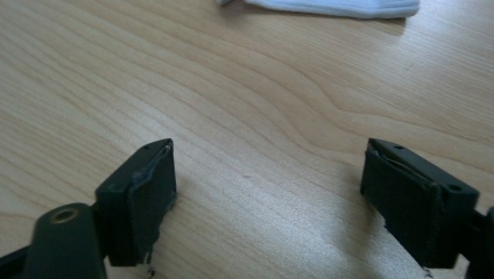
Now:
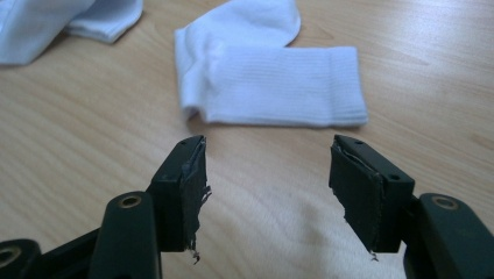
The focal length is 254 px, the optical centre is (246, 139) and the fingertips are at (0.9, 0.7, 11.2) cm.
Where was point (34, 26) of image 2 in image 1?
out of view
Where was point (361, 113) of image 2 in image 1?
[412, 0]
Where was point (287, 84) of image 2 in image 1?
out of view
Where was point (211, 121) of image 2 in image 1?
[249, 3]
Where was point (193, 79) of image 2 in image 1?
out of view
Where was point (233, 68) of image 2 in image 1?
out of view
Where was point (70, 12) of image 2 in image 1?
out of view
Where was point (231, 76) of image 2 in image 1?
out of view
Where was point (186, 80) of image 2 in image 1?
out of view
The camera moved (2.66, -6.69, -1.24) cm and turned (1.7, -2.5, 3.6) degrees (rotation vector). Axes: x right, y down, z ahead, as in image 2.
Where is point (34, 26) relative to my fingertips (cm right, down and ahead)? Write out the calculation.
In image 1: out of view, so can't triangulate
Depth ~ 21.2 cm
Right of the camera ~ -17.9 cm
Down from the camera ~ -9.5 cm
Offset = (right, down, depth) - fingertips = (-17.9, -9.5, 21.2) - (0.9, 0.7, 11.2) = (-18.8, -10.2, 10.0) cm
Between the fingers? no
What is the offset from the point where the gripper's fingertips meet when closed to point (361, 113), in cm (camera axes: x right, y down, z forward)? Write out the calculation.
In image 1: (412, 0)
Lens distortion: small
Corrected for the turn = (412, 0) rotated by (-1.7, 2.5, -3.6) degrees = (416, -5)
Disparity in y = -5 - 113 = -118 px
Pixels from centre = -5 - 139 = -144 px
Depth = (focal length * move down - pixels from centre * move ahead) / disparity = (254 * (-6.69) - (-144) * (-1.24)) / (-118) = (-1699.26 - 178.56) / (-118) = -1877.82 / (-118) = 15.9 cm
Right of the camera = (x - centre x) * depth / focal length = (361 - 246) * 15.9 / 254 = 7.2 cm
Down from the camera = (y - centre y) * depth / focal length = (113 - 139) * 15.9 / 254 = -1.6 cm
Offset = (right, down, depth) - fingertips = (7.2, -1.6, 15.9) - (0.9, 0.7, 11.2) = (6.3, -2.3, 4.7) cm
Between the fingers? no
